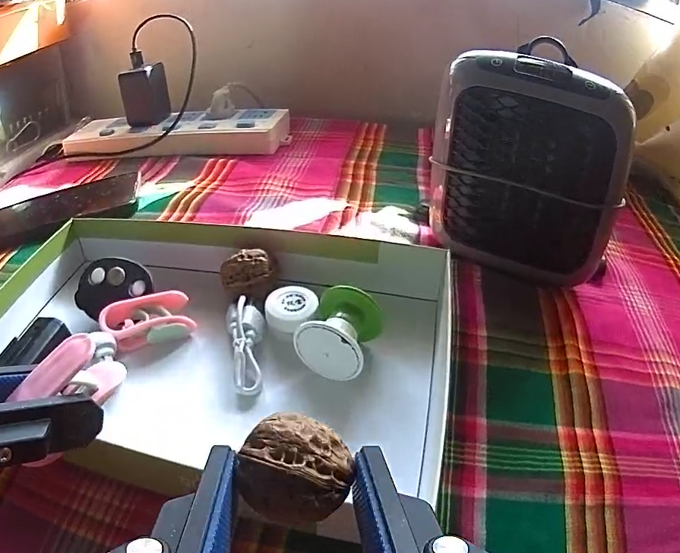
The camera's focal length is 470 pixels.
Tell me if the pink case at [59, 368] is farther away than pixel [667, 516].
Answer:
nope
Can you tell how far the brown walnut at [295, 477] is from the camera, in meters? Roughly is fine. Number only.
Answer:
0.10
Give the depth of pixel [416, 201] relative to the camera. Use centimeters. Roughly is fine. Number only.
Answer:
37
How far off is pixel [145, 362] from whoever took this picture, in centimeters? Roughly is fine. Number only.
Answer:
22
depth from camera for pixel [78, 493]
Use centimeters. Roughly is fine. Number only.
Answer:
16
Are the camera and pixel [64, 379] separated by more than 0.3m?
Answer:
nope
